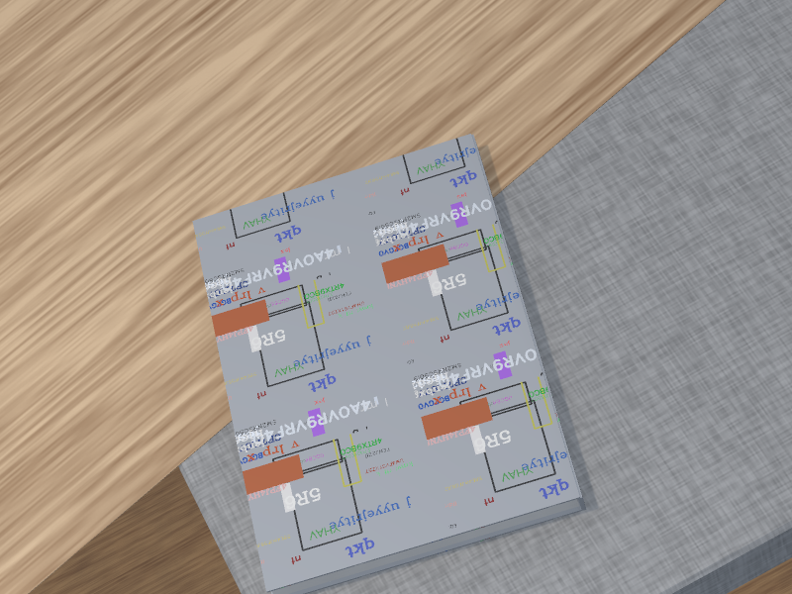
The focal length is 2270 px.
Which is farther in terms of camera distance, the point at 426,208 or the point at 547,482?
the point at 426,208

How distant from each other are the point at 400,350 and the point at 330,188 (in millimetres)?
102

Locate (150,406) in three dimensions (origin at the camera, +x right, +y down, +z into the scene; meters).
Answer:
(-0.113, 0.050, 1.047)

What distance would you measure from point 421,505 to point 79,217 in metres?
0.256

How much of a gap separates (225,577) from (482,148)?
918mm

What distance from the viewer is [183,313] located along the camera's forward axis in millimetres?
1072

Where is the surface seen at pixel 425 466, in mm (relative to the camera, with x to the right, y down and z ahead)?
(13, 73, 983)

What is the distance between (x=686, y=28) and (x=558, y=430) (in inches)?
9.16

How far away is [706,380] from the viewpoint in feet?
3.246

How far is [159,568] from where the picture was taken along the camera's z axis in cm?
194.9

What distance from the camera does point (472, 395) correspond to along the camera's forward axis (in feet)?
3.272

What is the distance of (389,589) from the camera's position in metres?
0.969

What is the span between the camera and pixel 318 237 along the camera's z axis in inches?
41.87

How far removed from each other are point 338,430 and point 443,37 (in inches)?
9.10

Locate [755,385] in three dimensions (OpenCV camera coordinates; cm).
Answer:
(15.6, 3.8, 98.3)

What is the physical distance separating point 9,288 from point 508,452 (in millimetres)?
277

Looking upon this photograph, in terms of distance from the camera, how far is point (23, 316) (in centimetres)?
109.3

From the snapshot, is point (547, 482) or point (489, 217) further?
point (489, 217)

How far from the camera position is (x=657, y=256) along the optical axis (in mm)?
1030

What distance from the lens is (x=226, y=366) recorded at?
40.76 inches
